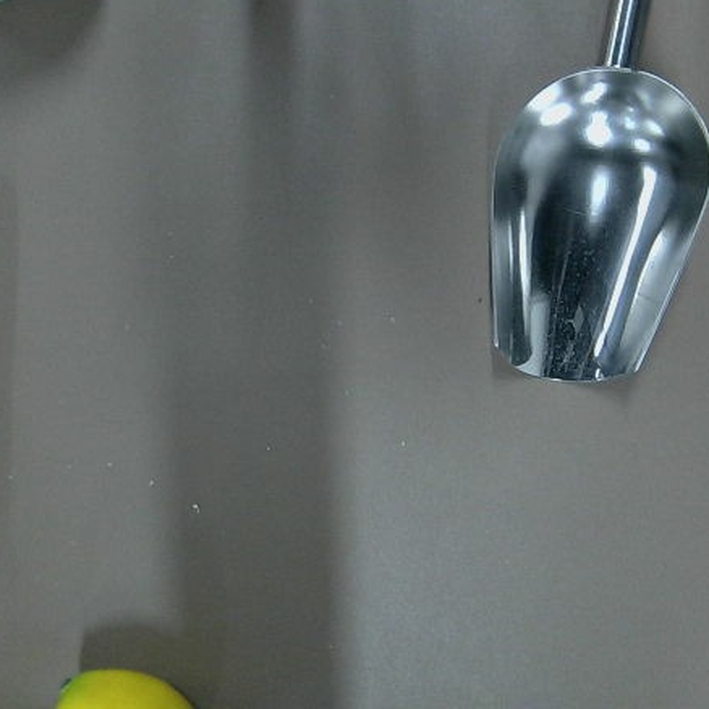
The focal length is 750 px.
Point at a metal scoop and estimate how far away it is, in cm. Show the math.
Location: (604, 162)
Edges: (514, 125), (708, 192)
Span in pixels = sqrt((708 - 514)^2 + (192 - 125)^2) = 205 px
Actual span ≈ 9.1 cm
Depth = focal length * actual span / span in pixels = 750 * 9.1 / 205 = 33.3 cm
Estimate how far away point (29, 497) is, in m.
0.396
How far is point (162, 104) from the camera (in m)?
0.392
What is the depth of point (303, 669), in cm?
38.4
